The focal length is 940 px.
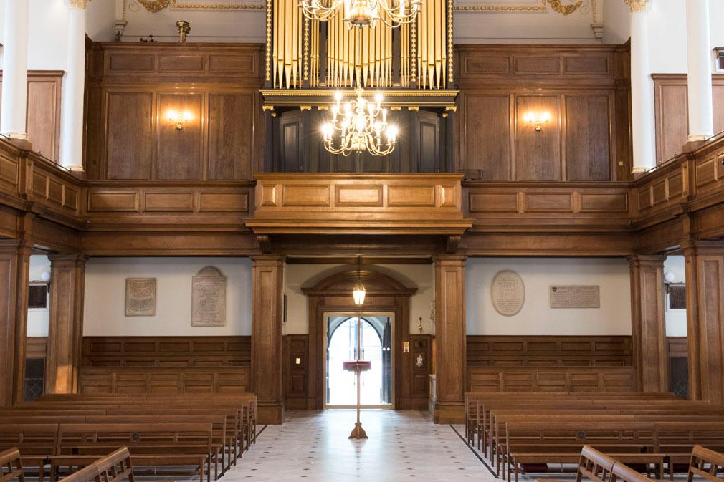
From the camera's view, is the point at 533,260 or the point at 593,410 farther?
the point at 533,260

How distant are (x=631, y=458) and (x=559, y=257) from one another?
8893 millimetres

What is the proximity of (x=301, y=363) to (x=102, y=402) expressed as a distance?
6.68 metres

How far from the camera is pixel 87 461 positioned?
876cm

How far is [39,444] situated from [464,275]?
8789 mm

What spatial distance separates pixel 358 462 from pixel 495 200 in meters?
6.50

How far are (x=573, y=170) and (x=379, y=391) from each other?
6.17 meters

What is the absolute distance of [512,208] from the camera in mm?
17139

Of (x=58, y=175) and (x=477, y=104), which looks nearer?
(x=58, y=175)

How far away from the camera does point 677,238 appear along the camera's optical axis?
14.7 meters

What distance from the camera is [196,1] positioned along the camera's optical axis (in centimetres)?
1997

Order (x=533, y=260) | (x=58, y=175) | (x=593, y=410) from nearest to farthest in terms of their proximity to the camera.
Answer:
(x=593, y=410)
(x=58, y=175)
(x=533, y=260)

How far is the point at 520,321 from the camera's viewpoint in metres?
18.3

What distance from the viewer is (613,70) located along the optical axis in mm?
19134

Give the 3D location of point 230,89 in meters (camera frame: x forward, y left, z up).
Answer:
(19.16, 2.70, 3.12)

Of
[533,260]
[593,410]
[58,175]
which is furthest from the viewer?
[533,260]

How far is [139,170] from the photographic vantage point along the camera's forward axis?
19057mm

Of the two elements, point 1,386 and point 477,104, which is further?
point 477,104

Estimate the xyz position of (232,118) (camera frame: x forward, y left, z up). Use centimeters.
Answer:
(1918, 266, 252)

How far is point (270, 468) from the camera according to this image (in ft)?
39.2

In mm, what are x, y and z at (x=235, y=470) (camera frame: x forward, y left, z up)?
(11790, 1570, -2845)

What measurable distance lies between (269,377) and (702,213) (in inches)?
306

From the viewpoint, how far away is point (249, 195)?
17.3m
